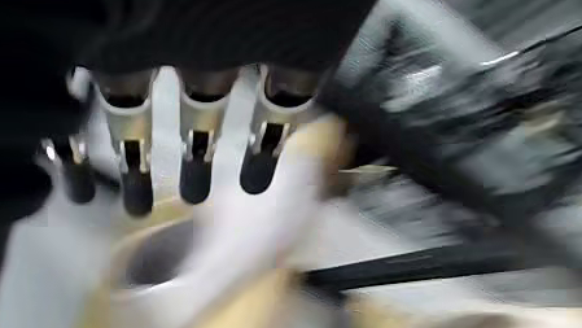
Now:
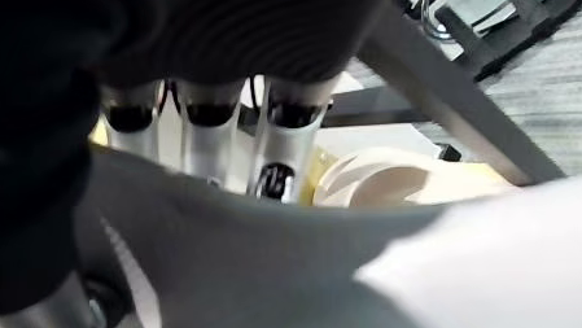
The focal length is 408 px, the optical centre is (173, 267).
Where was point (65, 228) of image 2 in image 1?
on the gripper
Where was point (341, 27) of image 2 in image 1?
on the gripper
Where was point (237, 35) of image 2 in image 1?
on the gripper
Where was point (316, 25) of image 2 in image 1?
on the gripper
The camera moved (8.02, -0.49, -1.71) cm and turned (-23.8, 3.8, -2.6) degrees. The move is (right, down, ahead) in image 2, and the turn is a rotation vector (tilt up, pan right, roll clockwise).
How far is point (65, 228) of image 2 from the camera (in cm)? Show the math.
Same point in image 1: it moves with the camera, so can't triangulate
Depth by eye: about 6.8 cm
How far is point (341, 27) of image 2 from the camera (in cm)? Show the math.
Same point in image 1: it moves with the camera, so can't triangulate
Depth by eye: about 7.2 cm
